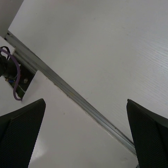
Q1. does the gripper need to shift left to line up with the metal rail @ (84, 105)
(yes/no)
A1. Yes

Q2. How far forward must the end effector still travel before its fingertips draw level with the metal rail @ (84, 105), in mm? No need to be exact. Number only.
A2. 106

